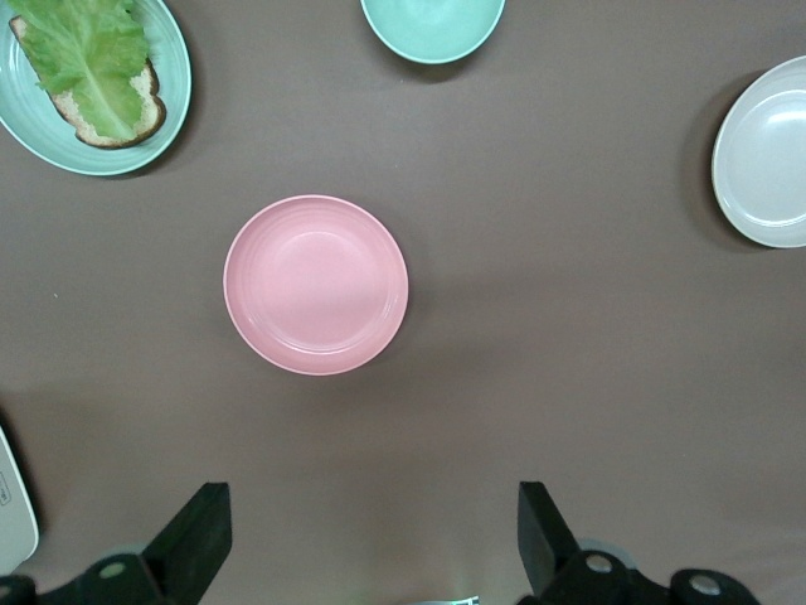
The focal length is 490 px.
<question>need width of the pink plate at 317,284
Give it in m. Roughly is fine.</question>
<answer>0.20 metres</answer>
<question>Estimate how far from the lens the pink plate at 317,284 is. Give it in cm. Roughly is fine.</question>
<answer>55 centimetres</answer>
